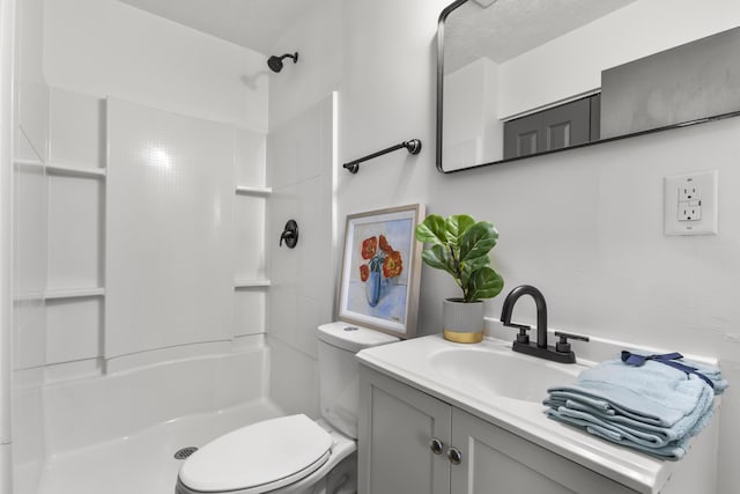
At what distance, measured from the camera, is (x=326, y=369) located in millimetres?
1343

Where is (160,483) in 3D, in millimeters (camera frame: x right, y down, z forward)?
(-959, 1078, 1579)

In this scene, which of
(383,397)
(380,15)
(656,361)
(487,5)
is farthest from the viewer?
(380,15)

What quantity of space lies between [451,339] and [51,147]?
207cm

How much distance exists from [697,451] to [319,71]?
2.02 m

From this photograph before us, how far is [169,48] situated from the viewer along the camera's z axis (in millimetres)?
2051

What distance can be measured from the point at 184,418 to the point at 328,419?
1148mm

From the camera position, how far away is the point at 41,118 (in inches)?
54.8

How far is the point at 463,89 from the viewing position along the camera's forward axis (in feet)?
3.77

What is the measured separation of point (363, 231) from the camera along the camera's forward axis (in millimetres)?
1525

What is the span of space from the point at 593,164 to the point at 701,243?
28cm

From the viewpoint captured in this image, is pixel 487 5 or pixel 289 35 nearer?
pixel 487 5

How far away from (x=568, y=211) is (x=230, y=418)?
2104mm

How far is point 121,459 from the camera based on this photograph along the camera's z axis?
1687mm

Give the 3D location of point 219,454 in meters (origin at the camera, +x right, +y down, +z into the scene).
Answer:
(-0.48, 0.66, 1.10)

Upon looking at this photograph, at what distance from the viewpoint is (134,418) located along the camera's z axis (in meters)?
1.84

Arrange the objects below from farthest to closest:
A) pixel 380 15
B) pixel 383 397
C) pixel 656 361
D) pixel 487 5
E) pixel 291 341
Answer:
pixel 291 341 > pixel 380 15 > pixel 487 5 > pixel 383 397 > pixel 656 361

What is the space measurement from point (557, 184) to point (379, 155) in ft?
2.37

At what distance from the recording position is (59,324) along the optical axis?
169cm

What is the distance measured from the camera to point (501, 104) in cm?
104

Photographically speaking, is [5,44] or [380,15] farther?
[380,15]

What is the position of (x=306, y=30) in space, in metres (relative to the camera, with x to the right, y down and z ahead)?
(-0.36, -1.22, 1.96)

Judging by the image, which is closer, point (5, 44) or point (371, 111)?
point (5, 44)
